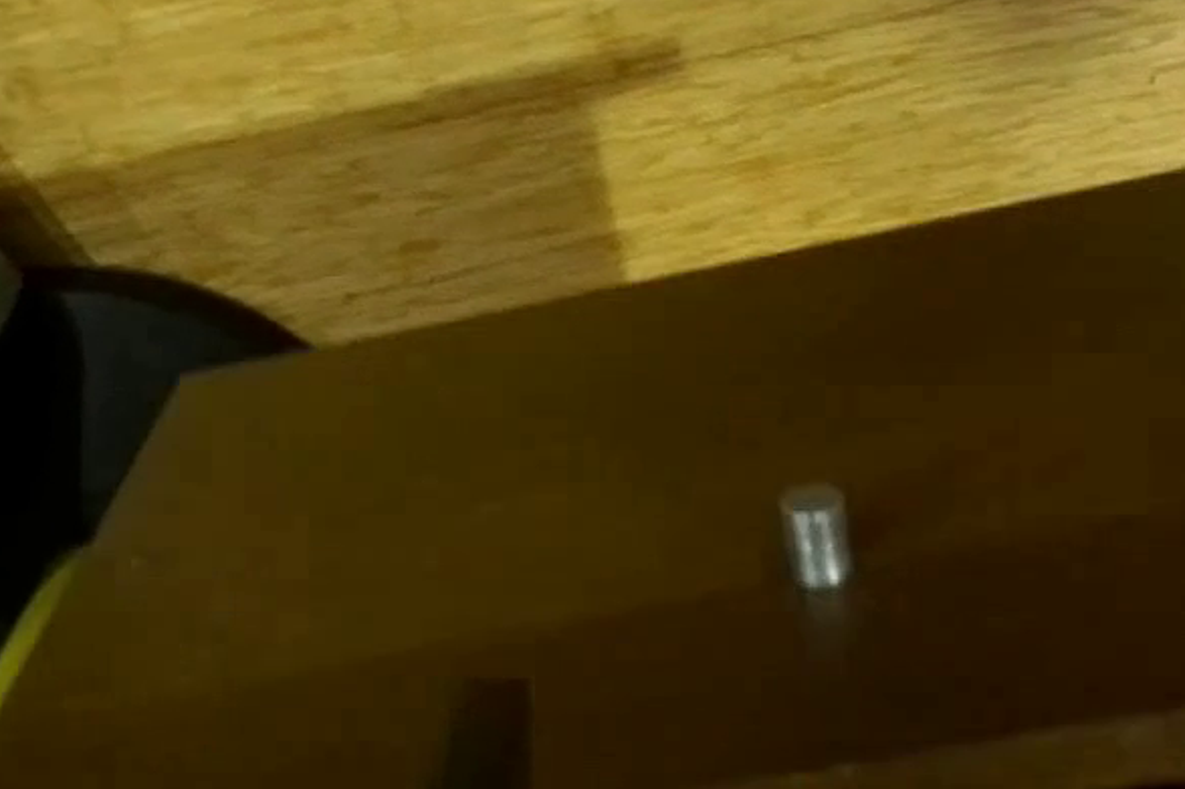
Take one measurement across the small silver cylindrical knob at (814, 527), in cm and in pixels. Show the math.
True span: about 2.1 cm
Edge pixels: (810, 484), (822, 590)
Apparent span = sqrt((822 - 810)^2 + (590 - 484)^2) = 107 px
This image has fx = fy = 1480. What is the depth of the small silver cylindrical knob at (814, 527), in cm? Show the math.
Distance = focal length * true span / apparent span = 1480 * 2.1 / 107 = 29.0 cm
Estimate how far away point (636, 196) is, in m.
0.819
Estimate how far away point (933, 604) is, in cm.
27.6
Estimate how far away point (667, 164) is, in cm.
80.9
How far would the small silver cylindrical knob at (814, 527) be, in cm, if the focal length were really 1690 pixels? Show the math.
Distance = focal length * true span / apparent span = 1690 * 2.1 / 107 = 33.2 cm
